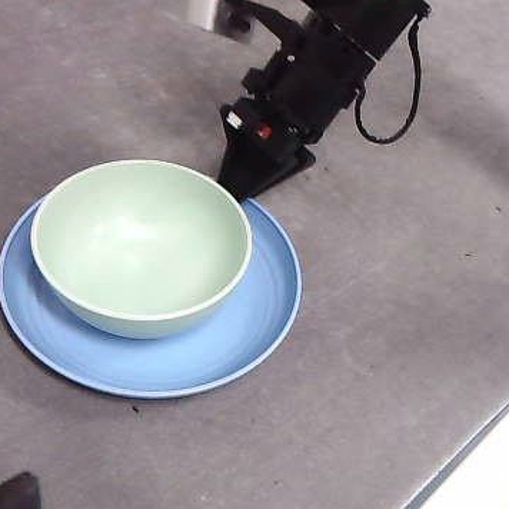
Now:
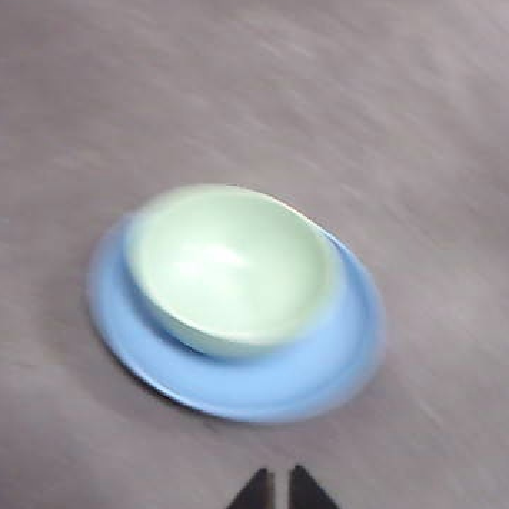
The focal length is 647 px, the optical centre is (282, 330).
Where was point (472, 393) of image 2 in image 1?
[395, 348]
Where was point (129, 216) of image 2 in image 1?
[33, 202]
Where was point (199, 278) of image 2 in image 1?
[110, 259]
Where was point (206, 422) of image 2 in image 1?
[127, 405]
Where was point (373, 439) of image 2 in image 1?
[299, 404]
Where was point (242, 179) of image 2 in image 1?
[151, 153]
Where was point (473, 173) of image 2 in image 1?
[388, 129]
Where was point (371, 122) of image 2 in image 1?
hidden
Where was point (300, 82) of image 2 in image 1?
[206, 48]
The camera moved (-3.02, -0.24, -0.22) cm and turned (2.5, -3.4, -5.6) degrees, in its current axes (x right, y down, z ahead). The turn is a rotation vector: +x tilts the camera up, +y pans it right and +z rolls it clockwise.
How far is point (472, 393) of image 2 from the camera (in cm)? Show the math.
Match in image 1: (395, 348)
Lens distortion: small
Without the rotation = (395, 348) rotated by (-2.5, 3.4, 5.6) degrees = (432, 390)
Disparity in x = 432 - 472 = -40 px
Pixels from centre = 432 - 282 = 150 px
Depth = (focal length · move right - pixels from centre · move ahead) / disparity = (647 · (-3.02) - 150 · (-0.22)) / (-40) = (-1953.94 - (-33)) / (-40) = -1920.94 / (-40) = 48.0 cm
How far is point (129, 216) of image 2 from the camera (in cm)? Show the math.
Match in image 1: (33, 202)
Lens distortion: small
Without the rotation = (33, 202) rotated by (-2.5, 3.4, 5.6) degrees = (90, 212)
Disparity in x = 90 - 129 = -39 px
Pixels from centre = 90 - 282 = -192 px
Depth = (focal length · move right - pixels from centre · move ahead) / disparity = (647 · (-3.02) - (-192) · (-0.22)) / (-39) = (-1953.94 - 42.24) / (-39) = -1996.18 / (-39) = 51.2 cm
